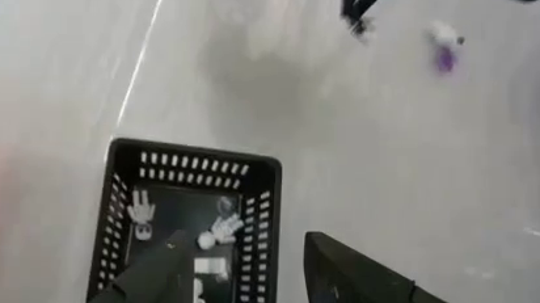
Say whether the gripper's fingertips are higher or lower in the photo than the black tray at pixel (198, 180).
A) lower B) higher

A

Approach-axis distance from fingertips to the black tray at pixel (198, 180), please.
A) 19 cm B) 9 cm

A

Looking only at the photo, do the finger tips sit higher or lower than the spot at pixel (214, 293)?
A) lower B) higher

B

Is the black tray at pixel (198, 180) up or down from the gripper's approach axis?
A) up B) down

B

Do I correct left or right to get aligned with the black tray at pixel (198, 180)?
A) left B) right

A

